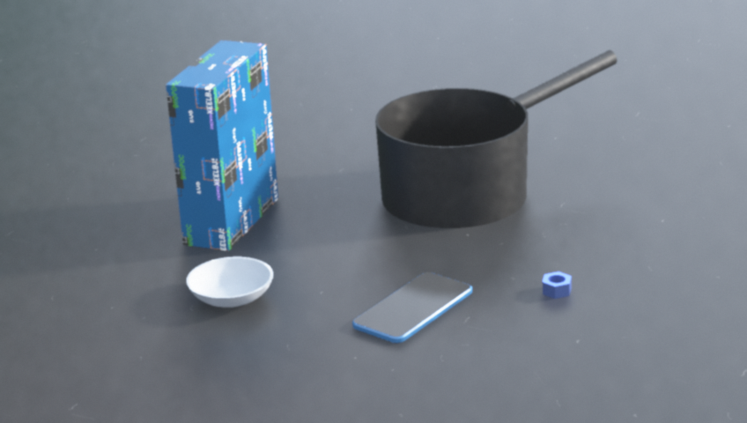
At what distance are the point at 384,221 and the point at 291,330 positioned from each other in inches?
11.67

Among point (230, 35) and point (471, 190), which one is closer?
point (471, 190)

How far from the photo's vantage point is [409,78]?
2665 millimetres

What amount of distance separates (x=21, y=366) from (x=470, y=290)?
0.530 m

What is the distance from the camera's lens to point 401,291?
6.645 ft

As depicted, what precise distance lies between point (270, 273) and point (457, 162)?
28.6 centimetres

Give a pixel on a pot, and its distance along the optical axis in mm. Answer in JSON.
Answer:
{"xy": [464, 170], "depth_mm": 2150}

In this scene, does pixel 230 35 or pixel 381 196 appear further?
pixel 230 35

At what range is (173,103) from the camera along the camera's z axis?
2.092 metres

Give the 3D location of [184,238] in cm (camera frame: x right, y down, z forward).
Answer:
(-24.2, 3.4, 217.5)

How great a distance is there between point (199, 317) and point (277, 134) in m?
0.543

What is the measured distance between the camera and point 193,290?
2.011 metres

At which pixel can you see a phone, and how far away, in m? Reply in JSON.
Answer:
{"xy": [411, 307], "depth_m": 1.989}

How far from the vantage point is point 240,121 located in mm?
2146

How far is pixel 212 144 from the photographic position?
82.58 inches

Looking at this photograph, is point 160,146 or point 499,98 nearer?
point 499,98

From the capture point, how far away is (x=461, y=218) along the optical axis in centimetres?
218.1

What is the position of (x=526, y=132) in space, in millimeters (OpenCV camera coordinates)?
(198, -102, 2203)

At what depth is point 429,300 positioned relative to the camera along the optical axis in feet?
6.564
